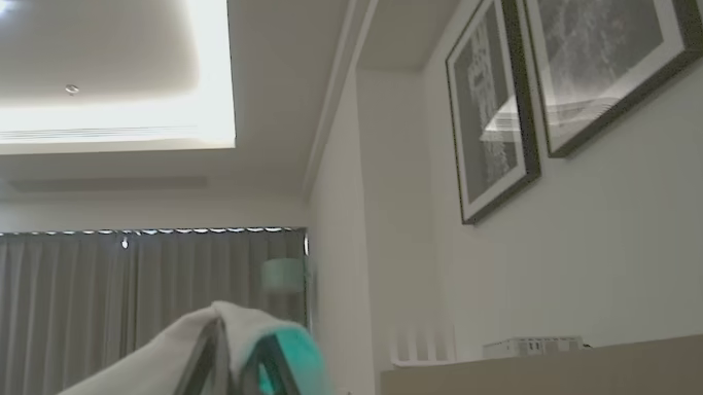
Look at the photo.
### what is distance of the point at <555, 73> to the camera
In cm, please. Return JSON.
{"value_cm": 137.2}

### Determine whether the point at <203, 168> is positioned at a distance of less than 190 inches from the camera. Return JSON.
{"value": true}

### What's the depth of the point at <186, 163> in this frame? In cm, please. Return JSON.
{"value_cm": 360.1}

